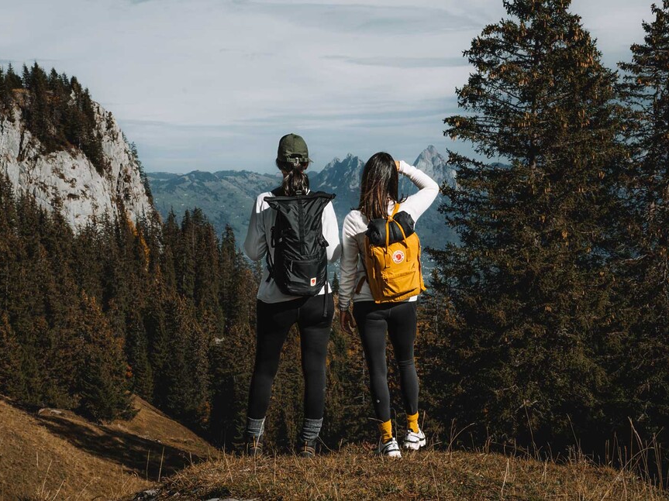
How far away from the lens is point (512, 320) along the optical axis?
17.2 metres

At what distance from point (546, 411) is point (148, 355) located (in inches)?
2529

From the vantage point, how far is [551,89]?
1792 cm

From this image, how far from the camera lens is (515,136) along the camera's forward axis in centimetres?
1786

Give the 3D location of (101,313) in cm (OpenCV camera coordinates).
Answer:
(-2738, 746, 6781)

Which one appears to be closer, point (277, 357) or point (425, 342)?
point (277, 357)

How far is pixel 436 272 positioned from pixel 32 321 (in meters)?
48.5

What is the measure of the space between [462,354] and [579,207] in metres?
6.01

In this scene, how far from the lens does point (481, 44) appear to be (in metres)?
18.8

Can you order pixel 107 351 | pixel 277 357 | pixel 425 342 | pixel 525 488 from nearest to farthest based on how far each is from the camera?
pixel 525 488 < pixel 277 357 < pixel 425 342 < pixel 107 351

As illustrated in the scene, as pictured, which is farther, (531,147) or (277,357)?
(531,147)

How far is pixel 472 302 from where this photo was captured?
1808 cm

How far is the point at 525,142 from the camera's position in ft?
59.8

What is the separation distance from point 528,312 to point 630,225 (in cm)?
480

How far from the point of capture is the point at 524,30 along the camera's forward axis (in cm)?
1833

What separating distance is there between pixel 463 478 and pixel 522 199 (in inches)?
552

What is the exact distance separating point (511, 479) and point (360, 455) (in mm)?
1568

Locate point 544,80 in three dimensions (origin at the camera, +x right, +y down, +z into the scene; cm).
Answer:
(634, -512, 1750)

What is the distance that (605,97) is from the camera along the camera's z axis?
18573 millimetres

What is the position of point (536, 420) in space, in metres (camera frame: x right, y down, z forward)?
(5.54, 4.67, 15.89)

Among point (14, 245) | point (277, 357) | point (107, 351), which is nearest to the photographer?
point (277, 357)

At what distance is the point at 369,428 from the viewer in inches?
1160
